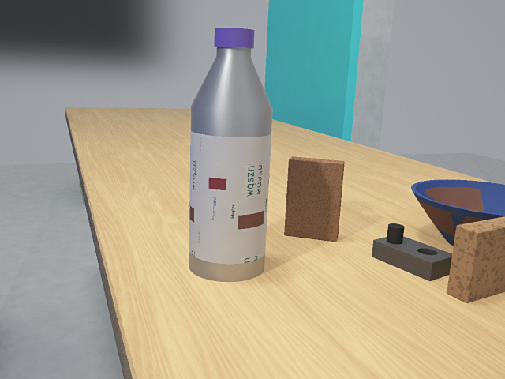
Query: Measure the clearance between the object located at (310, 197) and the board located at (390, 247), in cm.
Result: 4.4 cm.
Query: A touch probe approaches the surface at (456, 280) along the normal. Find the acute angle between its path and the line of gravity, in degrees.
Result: 90 deg.
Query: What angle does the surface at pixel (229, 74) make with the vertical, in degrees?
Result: 26 deg.
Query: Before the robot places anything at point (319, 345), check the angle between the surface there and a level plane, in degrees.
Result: 0 deg.
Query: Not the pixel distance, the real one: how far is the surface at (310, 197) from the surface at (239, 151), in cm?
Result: 14.2 cm.
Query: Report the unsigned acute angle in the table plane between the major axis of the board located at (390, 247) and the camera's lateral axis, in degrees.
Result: 54 deg.
